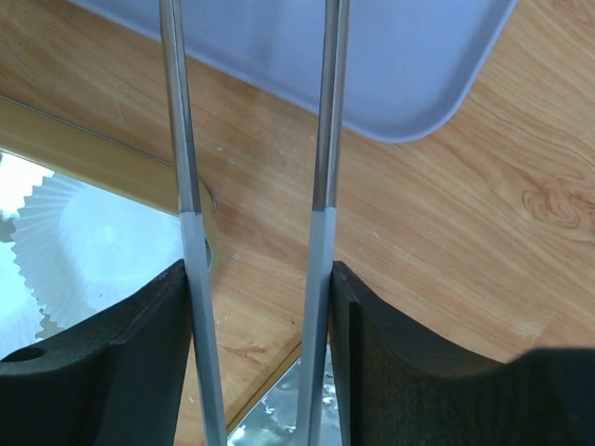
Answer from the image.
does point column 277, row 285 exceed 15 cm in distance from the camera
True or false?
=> True
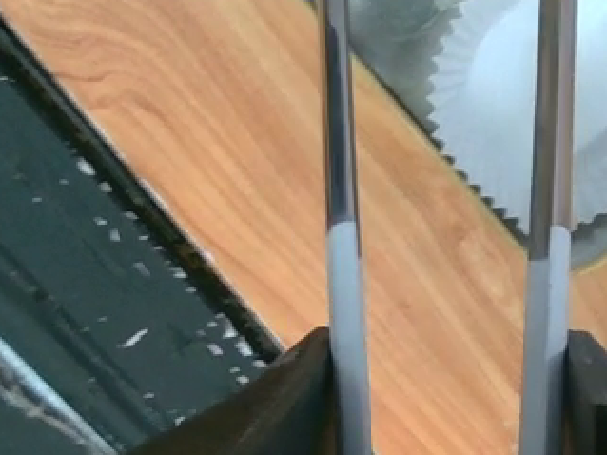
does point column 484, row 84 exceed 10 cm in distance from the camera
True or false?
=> True
